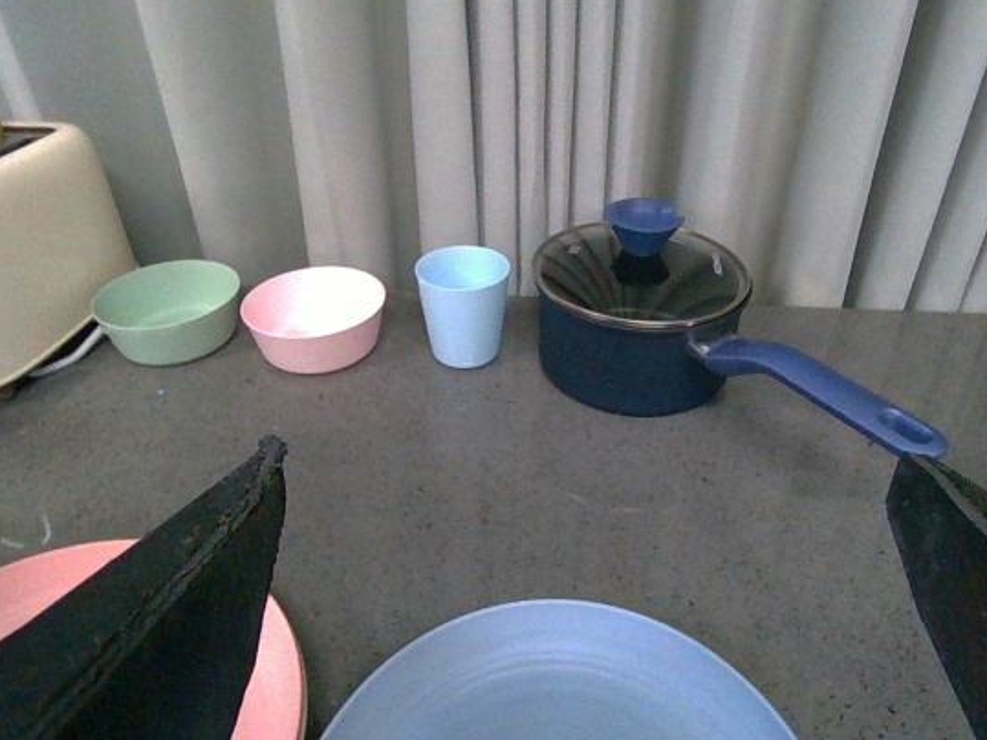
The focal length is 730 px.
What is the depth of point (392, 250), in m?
0.718
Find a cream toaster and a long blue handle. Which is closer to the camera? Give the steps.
Cream toaster: at (11, 253), depth ≈ 55.2 cm
Long blue handle: at (823, 392), depth ≈ 43.8 cm
Depths: 43.8 < 55.2
Closer to the camera: long blue handle
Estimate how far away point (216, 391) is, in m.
0.579
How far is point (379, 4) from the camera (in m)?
0.598
